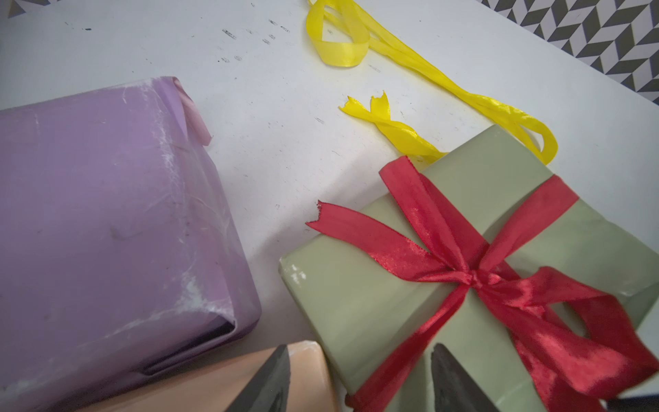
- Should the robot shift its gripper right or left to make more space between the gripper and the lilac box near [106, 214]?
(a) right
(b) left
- a
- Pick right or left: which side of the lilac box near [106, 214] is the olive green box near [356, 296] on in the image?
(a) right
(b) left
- a
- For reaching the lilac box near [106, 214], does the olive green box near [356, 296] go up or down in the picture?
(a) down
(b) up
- b
